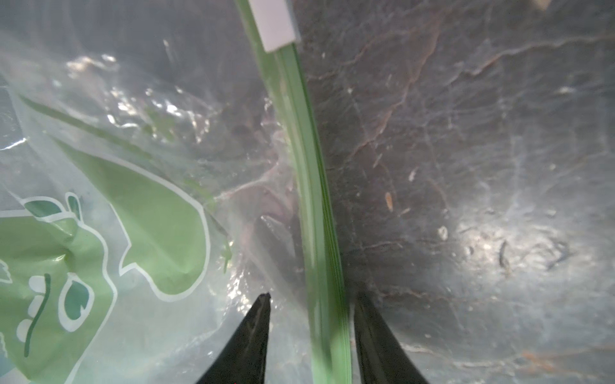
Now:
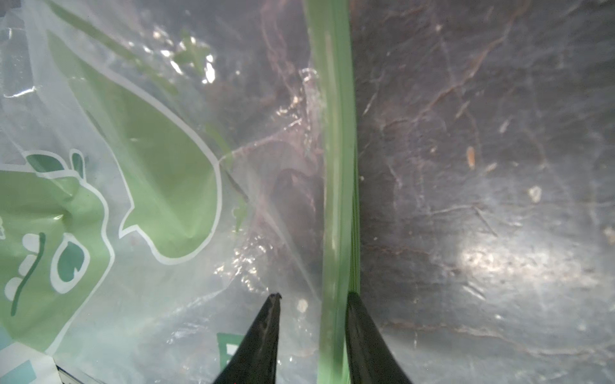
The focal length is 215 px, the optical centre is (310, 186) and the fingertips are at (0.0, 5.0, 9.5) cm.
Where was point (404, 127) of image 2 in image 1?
[332, 175]
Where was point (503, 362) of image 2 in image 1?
[435, 373]
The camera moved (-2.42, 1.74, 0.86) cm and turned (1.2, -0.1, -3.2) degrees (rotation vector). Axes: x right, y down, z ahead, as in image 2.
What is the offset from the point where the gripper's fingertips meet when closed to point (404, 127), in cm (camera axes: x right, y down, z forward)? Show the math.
Match in image 1: (332, 175)
Lens distortion: small
Corrected for the turn = (332, 175) rotated by (-1.2, 0.1, 3.2) degrees = (333, 181)
Parallax in x = 333 − 404 = -71 px
Pixels from centre = 333 − 310 = 23 px
Depth = (focal length × move right − pixels from centre × move ahead) / parallax = (215 × (-2.42) − 23 × 0.86) / (-71) = (-520.3 − 19.78) / (-71) = -540.08 / (-71) = 7.6 cm
Right of the camera ≈ 3.3 cm
Down from the camera ≈ -1.9 cm
From the fingertips = (right, down, depth) − fingertips = (3.3, -1.9, 7.6) − (0.0, 5.0, 9.5) = (3.3, -6.9, -1.9) cm
Between the fingers? no
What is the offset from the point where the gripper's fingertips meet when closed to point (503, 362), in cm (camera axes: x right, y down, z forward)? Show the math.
Match in image 1: (435, 373)
Lens distortion: small
Corrected for the turn = (435, 373) rotated by (-1.2, 0.1, 3.2) degrees = (427, 388)
Parallax in x = 427 − 503 = -76 px
Pixels from centre = 427 − 310 = 117 px
Depth = (focal length × move right − pixels from centre × move ahead) / parallax = (215 × (-2.42) − 117 × 0.86) / (-76) = (-520.3 − 100.62) / (-76) = -620.92 / (-76) = 8.2 cm
Right of the camera ≈ 7.3 cm
Down from the camera ≈ 6.3 cm
From the fingertips = (right, down, depth) − fingertips = (7.3, 6.3, 8.2) − (0.0, 5.0, 9.5) = (7.3, 1.3, -1.3) cm
Between the fingers? no
